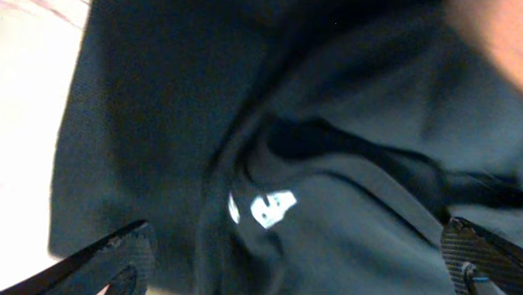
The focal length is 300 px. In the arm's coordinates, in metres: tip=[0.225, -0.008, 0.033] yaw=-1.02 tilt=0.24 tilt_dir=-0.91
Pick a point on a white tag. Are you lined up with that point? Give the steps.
White tag: pixel (265, 210)
Spot straight below the gripper: (273, 162)
Error right in the picture ≈ -0.005 m
Error up in the picture ≈ -0.027 m
Picture right, in the arm's axes = (cos(yaw), sin(yaw)) = (cos(-1.02), sin(-1.02)) = (0.523, -0.852)
Picture up, in the arm's axes = (-sin(yaw), cos(yaw)) = (0.852, 0.523)
Move = error right · picture right + error up · picture up = -0.005 · (0.523, -0.852) + (-0.027) · (0.852, 0.523) = (-0.026, -0.010) m
Goal = tip + move = (0.225, -0.008) + (-0.026, -0.010) = (0.199, -0.018) m
Length of the move = √((-0.026)² + (-0.010)²) = 0.028 m
Lined up (within 0.02 m)? 0.028 ≥ 0.02, so no
